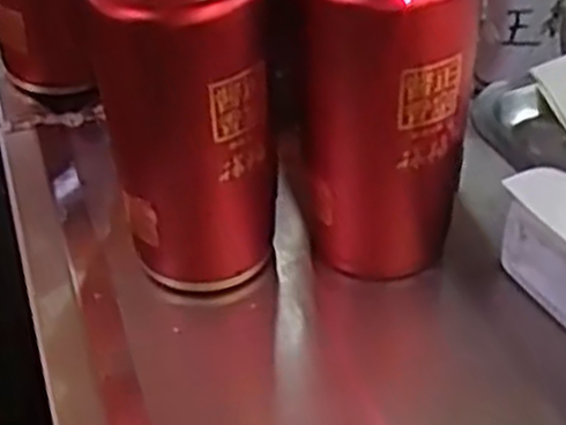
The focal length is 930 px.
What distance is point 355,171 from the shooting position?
1.463 feet

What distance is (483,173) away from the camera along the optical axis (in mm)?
557

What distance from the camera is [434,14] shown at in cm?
37.8

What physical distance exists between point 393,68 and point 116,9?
0.390 ft

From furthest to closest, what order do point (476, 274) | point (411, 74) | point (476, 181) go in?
point (476, 181) > point (476, 274) > point (411, 74)

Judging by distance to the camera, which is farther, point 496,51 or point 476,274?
point 496,51

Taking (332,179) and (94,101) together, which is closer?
(332,179)

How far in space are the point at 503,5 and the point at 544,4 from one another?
2.6 centimetres

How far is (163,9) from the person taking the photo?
37.7cm

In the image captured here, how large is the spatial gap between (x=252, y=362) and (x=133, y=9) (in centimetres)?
18.5

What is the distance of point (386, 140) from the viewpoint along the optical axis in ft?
1.397

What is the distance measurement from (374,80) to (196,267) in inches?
5.37

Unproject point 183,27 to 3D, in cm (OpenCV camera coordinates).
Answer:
(-4.1, -7.6, 37.7)

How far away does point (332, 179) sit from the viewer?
45.4 cm

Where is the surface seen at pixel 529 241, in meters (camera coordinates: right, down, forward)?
(0.122, 0.014, 0.462)

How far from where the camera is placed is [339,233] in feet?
1.558

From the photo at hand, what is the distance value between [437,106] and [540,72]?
0.118 m

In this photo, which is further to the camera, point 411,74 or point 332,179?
point 332,179

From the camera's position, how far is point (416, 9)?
37.7cm

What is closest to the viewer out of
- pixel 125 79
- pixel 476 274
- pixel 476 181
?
pixel 125 79

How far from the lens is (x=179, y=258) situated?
1.545 ft

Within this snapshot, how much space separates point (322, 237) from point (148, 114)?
0.109 m

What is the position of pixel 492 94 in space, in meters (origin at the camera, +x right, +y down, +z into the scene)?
(0.111, -0.063, 0.493)
